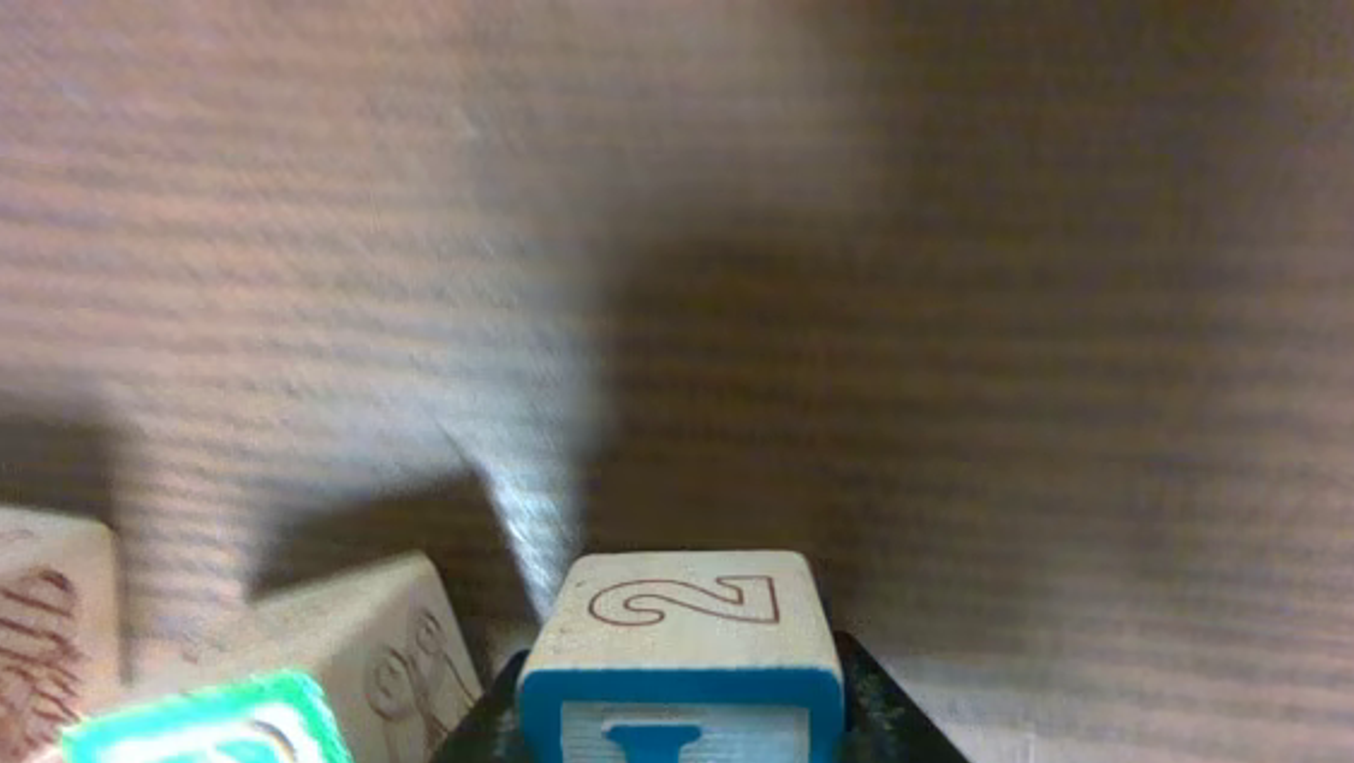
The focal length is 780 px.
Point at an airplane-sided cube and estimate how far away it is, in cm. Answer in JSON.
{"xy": [681, 687], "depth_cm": 7.3}
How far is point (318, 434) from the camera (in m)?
0.10
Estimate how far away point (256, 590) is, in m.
0.11
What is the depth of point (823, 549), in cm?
9.8
